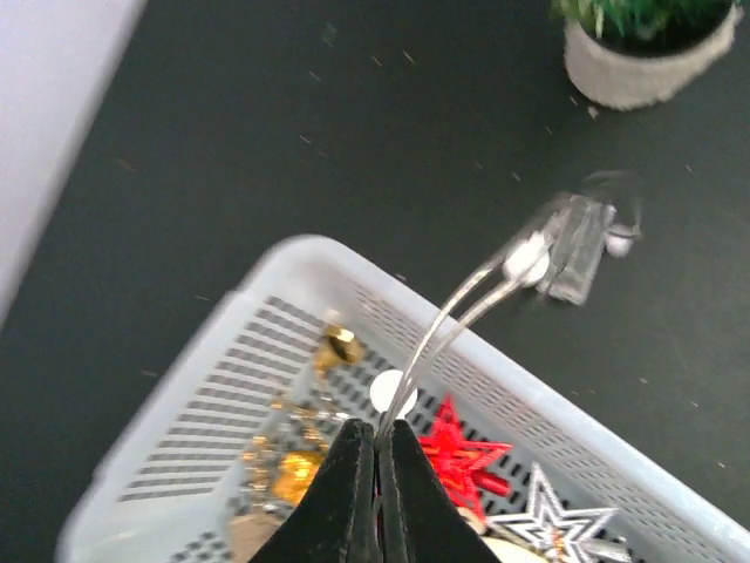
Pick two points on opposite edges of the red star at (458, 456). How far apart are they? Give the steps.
Physical span: about 6.7 cm
Opposite edges: (428, 433), (507, 494)
Span in pixels = sqrt((507 - 428)^2 + (494 - 433)^2) = 100 px
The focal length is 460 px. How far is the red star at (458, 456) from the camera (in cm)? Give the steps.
Distance = focal length * physical span / span in pixels = 460 * 6.7 / 100 = 30.8 cm
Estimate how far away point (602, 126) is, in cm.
36.1
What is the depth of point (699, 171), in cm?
33.9
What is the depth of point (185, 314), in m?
0.41
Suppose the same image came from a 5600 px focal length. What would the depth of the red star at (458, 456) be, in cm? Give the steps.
Distance = focal length * physical span / span in pixels = 5600 * 6.7 / 100 = 375.2 cm
